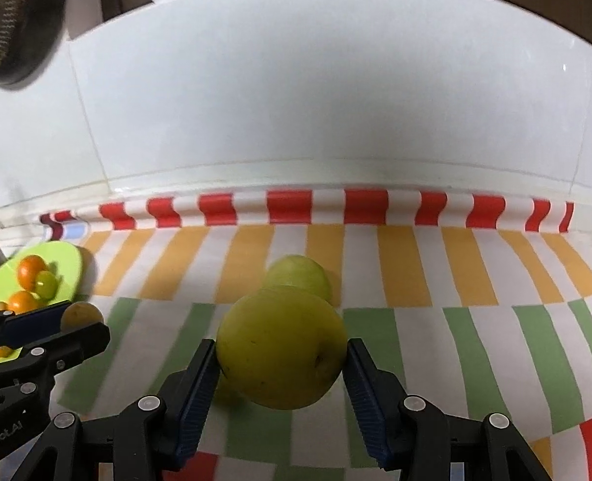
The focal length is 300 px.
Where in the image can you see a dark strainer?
[2,0]

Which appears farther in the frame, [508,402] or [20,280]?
[20,280]

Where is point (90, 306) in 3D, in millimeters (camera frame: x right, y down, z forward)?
(-116, 35, 140)

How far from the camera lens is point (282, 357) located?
0.307ft

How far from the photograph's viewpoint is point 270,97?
258 mm

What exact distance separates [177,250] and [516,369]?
0.32 m

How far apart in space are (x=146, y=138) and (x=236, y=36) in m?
0.14

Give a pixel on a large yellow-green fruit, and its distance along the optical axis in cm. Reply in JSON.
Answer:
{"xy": [282, 350], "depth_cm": 9.4}

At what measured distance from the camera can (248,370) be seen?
9.4cm

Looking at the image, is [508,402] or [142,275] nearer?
[508,402]

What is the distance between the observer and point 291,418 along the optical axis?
0.15 metres

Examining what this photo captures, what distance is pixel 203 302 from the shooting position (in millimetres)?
231

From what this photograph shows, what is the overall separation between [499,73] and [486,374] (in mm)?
268

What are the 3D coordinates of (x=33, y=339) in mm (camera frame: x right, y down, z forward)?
(-149, 53, 116)

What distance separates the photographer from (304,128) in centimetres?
27.5

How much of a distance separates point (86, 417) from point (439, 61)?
40.3cm

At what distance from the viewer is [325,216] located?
30.3 centimetres

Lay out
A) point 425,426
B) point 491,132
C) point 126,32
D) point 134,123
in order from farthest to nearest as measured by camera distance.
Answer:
1. point 134,123
2. point 491,132
3. point 126,32
4. point 425,426

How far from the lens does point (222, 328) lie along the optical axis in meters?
0.11
